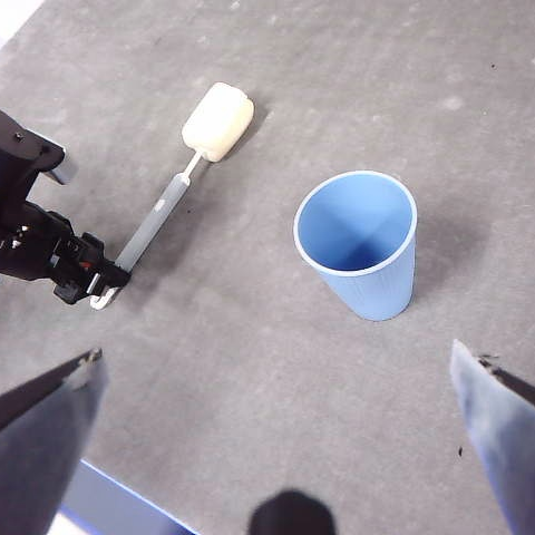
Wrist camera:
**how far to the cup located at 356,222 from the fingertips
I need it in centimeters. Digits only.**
27

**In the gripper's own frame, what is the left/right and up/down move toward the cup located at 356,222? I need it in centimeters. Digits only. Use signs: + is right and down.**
6, 4

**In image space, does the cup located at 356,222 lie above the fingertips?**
yes

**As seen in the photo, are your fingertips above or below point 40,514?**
above

